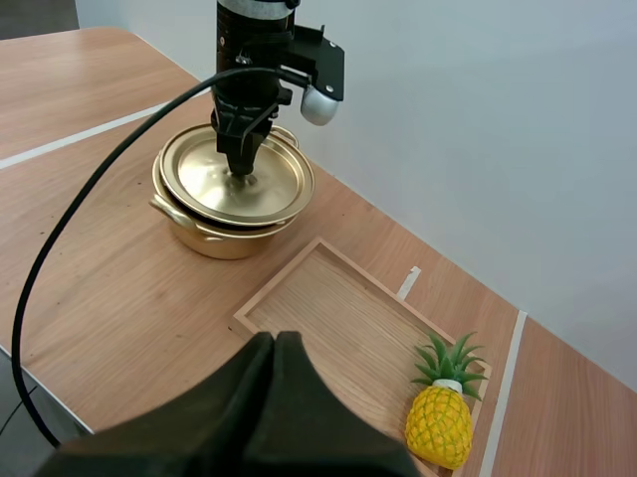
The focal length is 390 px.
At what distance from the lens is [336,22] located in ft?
1.58

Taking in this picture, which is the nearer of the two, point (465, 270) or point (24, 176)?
point (24, 176)

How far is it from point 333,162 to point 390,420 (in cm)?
37.5

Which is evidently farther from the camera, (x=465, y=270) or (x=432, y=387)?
(x=465, y=270)

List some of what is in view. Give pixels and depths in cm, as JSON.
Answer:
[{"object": "pot", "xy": [214, 239], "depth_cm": 38.8}, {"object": "wooden tray", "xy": [328, 303], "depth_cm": 44.7}, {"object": "toy pineapple", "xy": [440, 422], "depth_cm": 34.2}, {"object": "lid", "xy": [274, 190], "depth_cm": 44.0}]

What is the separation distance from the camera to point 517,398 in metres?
0.46

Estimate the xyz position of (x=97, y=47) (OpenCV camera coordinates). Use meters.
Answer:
(-0.362, -0.316, 0.617)

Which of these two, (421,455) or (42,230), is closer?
(421,455)

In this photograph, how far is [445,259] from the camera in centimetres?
57.8

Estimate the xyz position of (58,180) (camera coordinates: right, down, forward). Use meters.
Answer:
(-0.299, -0.071, 0.434)

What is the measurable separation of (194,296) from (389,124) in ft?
1.09

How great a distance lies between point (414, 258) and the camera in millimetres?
556

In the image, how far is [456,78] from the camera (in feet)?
1.46

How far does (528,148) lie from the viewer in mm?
443

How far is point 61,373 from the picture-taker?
1.048 ft

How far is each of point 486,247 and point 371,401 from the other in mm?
280

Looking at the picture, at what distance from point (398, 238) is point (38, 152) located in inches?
18.67

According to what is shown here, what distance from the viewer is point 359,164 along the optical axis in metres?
0.58
